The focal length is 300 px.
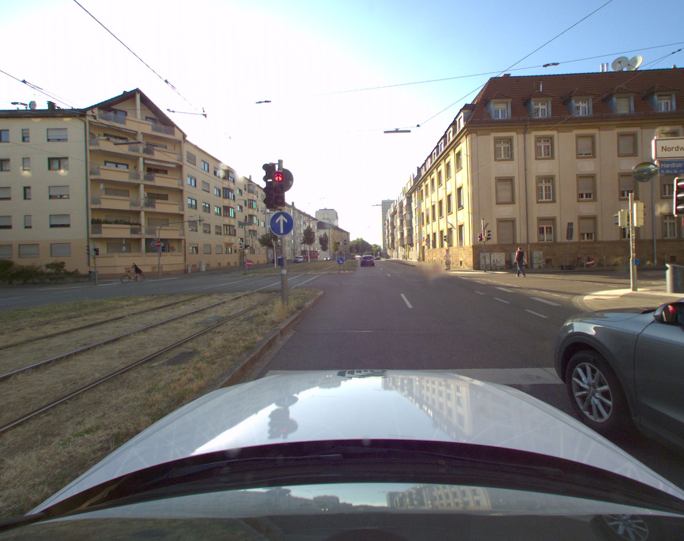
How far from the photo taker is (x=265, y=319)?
23.0 feet

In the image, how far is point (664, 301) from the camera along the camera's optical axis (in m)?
1.94

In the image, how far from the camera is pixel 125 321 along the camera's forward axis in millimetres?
7864

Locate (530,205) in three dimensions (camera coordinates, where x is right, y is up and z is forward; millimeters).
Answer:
(15446, 5218, 23744)

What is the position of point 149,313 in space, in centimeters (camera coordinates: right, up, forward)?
(-527, -115, 880)

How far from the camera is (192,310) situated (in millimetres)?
9020

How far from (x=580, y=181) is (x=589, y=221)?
331 centimetres

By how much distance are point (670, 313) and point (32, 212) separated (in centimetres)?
4370

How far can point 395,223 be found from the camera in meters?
75.6

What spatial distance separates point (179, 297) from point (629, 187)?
107 ft

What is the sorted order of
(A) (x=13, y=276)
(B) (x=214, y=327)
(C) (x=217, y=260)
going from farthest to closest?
(C) (x=217, y=260), (A) (x=13, y=276), (B) (x=214, y=327)

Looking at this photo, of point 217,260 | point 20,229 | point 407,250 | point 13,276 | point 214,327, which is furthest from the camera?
point 407,250

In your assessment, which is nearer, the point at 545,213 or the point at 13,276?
the point at 545,213

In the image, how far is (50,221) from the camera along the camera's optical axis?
1224 inches

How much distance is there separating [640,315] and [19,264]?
44.4 meters

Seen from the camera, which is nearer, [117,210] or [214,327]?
[214,327]

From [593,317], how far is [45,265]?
37971 mm

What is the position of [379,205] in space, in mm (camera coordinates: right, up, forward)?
(5404, 8967, 42035)

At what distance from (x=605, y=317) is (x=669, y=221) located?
106ft

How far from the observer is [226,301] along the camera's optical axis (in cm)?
1034

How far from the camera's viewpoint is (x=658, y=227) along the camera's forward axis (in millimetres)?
22938

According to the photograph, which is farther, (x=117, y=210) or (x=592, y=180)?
(x=117, y=210)

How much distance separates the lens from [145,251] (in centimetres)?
3424
